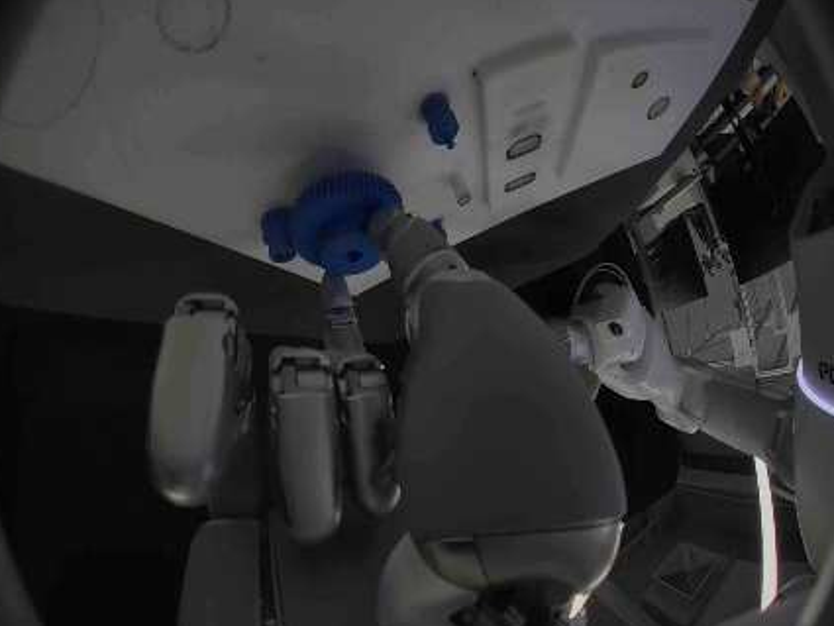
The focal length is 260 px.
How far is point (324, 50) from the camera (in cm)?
7.3
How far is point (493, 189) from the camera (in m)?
0.177
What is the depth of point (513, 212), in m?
0.239
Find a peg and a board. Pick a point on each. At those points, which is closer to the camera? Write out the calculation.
Peg: at (440, 118), depth ≈ 10.5 cm
Board: at (332, 30), depth ≈ 6.7 cm
Compare the depths: 6.7 < 10.5
Closer to the camera: board
